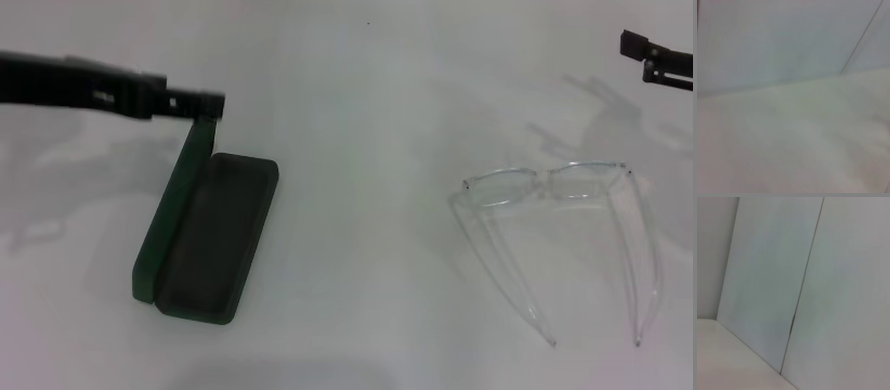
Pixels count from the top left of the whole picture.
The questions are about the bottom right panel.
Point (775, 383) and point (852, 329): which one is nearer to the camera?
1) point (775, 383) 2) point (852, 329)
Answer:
2)
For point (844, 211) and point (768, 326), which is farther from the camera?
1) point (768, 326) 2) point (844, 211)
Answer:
1)
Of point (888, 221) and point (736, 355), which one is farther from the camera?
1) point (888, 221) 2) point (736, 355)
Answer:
2)
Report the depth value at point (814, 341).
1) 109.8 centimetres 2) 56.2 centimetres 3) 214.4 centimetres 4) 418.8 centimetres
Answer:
2)
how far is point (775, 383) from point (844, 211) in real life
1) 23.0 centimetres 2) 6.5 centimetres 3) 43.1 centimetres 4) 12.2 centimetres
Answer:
3)
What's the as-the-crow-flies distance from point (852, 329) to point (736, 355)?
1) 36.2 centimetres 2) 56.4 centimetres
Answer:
1)
